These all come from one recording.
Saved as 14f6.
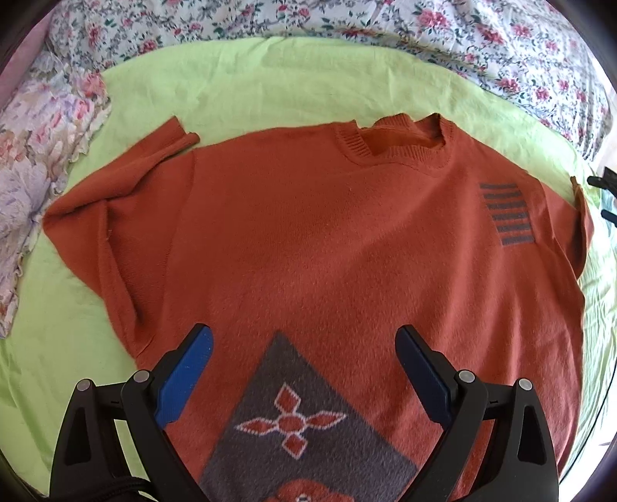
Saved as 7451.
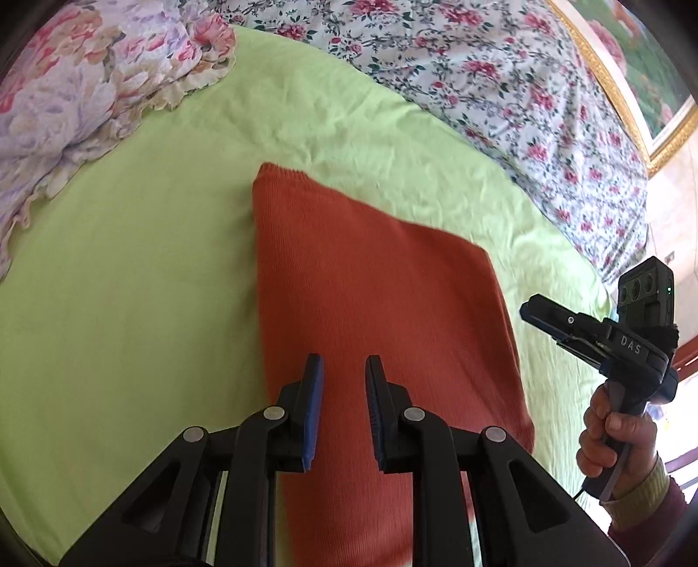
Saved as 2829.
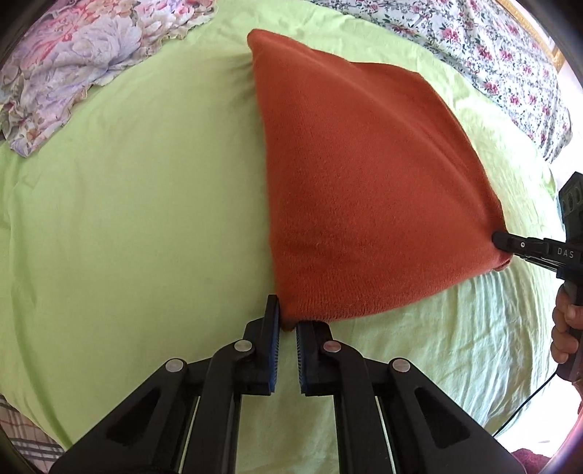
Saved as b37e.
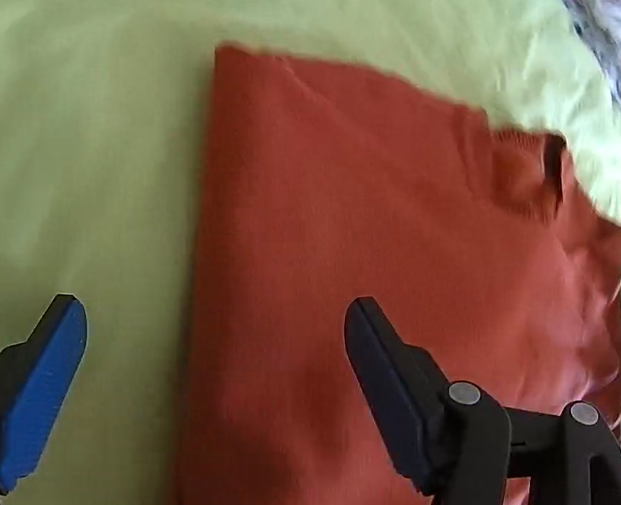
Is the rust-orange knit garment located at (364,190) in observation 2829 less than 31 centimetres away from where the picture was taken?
Yes.
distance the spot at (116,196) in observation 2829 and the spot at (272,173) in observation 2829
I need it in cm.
12.4 centimetres.
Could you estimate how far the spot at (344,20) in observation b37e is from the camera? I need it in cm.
22.4 centimetres.
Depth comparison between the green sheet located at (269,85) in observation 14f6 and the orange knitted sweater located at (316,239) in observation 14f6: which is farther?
The green sheet.
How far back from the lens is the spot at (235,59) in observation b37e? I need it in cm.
15.6 centimetres.
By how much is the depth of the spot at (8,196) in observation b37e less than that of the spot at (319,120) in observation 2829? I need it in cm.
4.2 centimetres.
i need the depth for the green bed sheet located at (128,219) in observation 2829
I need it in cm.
13.0 centimetres.
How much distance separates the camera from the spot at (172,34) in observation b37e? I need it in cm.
15.8 centimetres.
